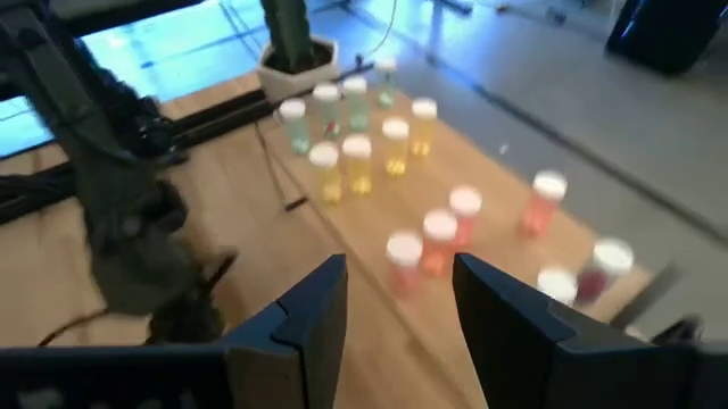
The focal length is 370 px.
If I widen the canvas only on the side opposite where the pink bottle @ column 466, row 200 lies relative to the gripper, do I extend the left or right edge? left
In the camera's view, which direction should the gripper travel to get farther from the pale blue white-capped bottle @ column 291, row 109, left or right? right
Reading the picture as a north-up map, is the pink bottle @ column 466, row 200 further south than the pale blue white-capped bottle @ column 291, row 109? yes
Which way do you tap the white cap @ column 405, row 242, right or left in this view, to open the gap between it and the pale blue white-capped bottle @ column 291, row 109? right
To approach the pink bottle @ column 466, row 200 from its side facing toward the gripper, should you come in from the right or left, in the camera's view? left
